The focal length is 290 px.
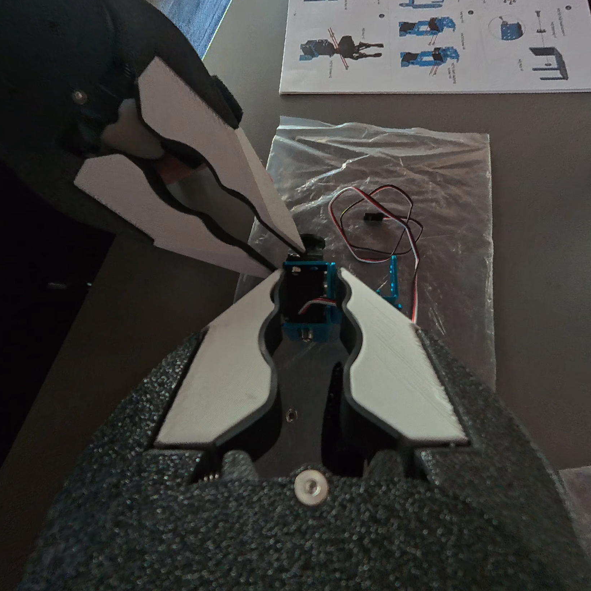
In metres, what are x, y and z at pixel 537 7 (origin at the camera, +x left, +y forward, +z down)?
(-0.233, 0.270, -0.277)

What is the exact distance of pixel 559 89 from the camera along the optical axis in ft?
0.784

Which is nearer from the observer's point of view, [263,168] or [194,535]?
[194,535]

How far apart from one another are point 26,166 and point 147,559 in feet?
0.530

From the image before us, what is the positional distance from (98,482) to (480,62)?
1.245ft

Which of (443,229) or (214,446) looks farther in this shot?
(443,229)

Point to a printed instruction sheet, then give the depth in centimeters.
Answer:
(445,22), 27.7 centimeters

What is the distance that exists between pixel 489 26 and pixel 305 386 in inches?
14.60

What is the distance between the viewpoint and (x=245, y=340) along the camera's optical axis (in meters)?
0.091

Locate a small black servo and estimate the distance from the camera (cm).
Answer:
[302,300], 15.1 cm

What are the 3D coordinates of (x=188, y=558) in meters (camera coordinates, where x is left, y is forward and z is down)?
(0.016, 0.044, 0.039)

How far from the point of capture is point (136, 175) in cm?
13.8

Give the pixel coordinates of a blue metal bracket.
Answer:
[330,281]

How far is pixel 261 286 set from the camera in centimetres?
11.9

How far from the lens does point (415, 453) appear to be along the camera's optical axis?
5.9 cm

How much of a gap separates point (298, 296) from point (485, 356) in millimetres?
128

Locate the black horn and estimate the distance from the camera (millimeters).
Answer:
(314,243), 164 millimeters

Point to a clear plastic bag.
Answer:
(418,165)

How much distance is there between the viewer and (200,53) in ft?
4.799

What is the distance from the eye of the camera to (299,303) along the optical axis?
15.2cm

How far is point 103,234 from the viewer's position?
0.257 meters

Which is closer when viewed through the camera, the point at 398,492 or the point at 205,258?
the point at 398,492
